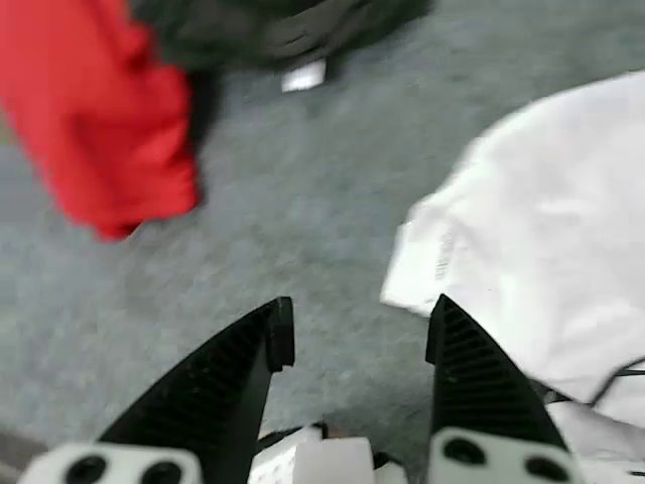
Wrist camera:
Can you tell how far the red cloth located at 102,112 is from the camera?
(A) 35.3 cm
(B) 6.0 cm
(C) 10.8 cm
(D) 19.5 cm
D
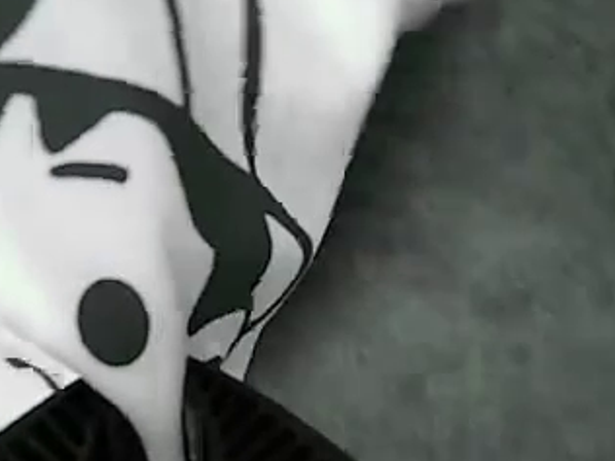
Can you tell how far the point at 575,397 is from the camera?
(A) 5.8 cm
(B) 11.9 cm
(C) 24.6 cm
C
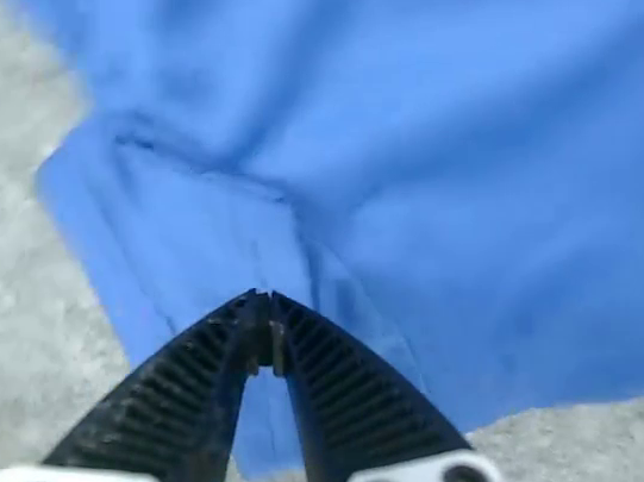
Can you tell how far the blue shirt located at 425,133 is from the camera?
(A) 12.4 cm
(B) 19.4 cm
A
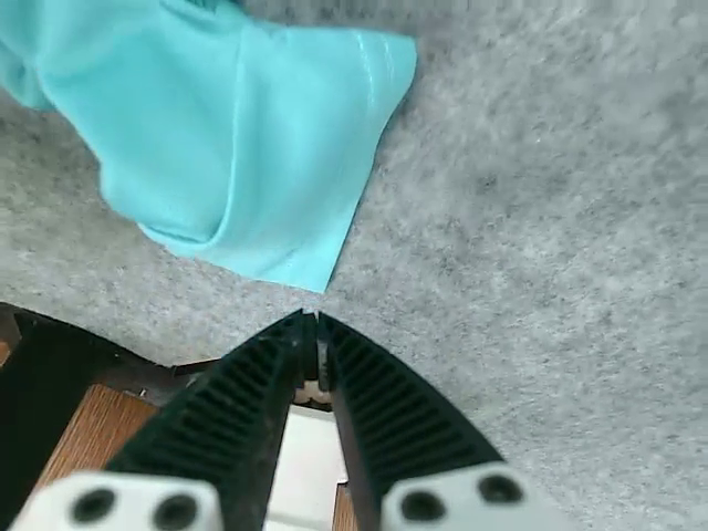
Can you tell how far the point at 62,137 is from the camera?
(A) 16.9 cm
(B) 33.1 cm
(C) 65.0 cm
A
